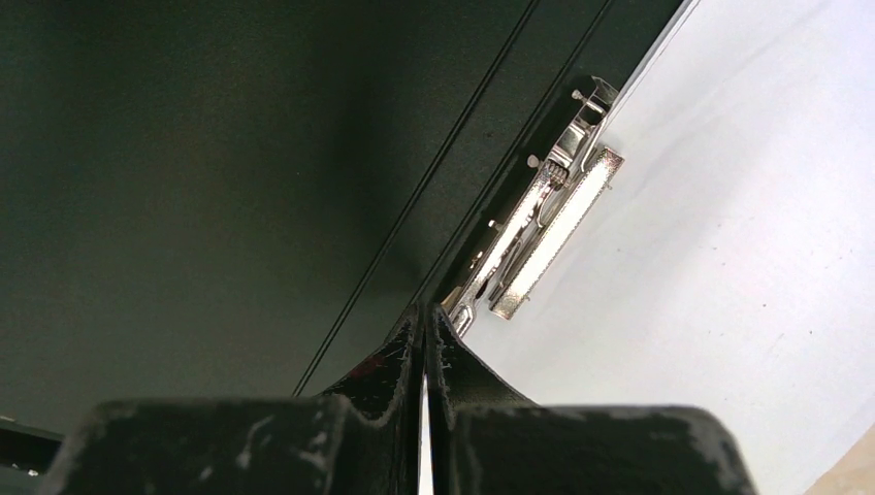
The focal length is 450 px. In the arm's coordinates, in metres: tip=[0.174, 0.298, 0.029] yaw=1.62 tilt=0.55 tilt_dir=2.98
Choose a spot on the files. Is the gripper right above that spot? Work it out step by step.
Files: at (722, 258)
Spot straight below the gripper: (421, 293)
Offset right in the picture ≈ 0.120 m
Offset up in the picture ≈ 0.009 m
Picture right, in the arm's axes = (cos(yaw), sin(yaw)) = (cos(1.62), sin(1.62)) = (-0.049, 0.999)
Picture up, in the arm's axes = (-sin(yaw), cos(yaw)) = (-0.999, -0.049)
Move = offset right × picture right + offset up × picture up = 0.120 × (-0.049, 0.999) + 0.009 × (-0.999, -0.049) = (-0.015, 0.119) m
New position = tip + move = (0.174, 0.298) + (-0.015, 0.119) = (0.159, 0.417) m
Distance to move = √((-0.015)² + 0.119²) = 0.120 m
Lined up (within 0.02 m)? 0.120 ≥ 0.02, so no
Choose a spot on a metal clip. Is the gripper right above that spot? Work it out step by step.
Metal clip: at (547, 232)
Spot straight below the gripper: (421, 293)
Offset right in the picture ≈ 0.044 m
Offset up in the picture ≈ 0.022 m
Picture right, in the arm's axes = (cos(yaw), sin(yaw)) = (cos(1.62), sin(1.62)) = (-0.049, 0.999)
Picture up, in the arm's axes = (-sin(yaw), cos(yaw)) = (-0.999, -0.049)
Move = offset right × picture right + offset up × picture up = 0.044 × (-0.049, 0.999) + 0.022 × (-0.999, -0.049) = (-0.024, 0.043) m
New position = tip + move = (0.174, 0.298) + (-0.024, 0.043) = (0.150, 0.341) m
Distance to move = √((-0.024)² + 0.043²) = 0.049 m
Lined up (within 0.02 m)? 0.049 ≥ 0.02, so no
